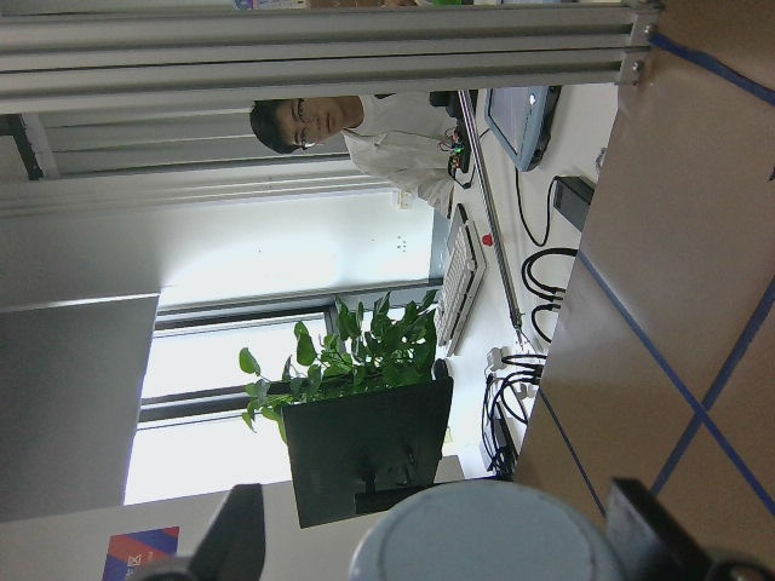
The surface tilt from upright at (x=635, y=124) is 90°.
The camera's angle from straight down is 80°.
